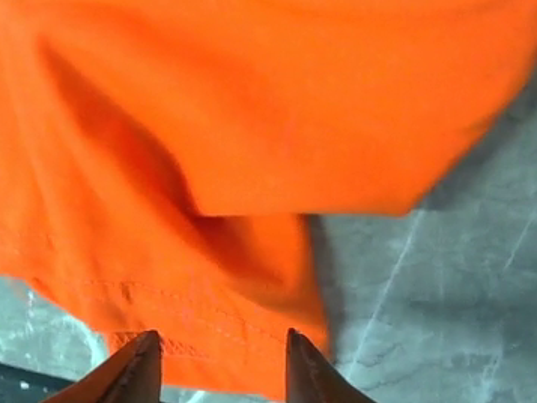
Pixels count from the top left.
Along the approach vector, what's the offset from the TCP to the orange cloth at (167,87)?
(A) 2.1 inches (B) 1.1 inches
(A) 2.1 inches
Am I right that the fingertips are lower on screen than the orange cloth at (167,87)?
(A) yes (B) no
(A) yes
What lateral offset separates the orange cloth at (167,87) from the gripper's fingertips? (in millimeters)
14 millimeters left.
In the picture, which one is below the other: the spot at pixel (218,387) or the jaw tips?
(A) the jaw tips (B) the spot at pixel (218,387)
(B) the spot at pixel (218,387)
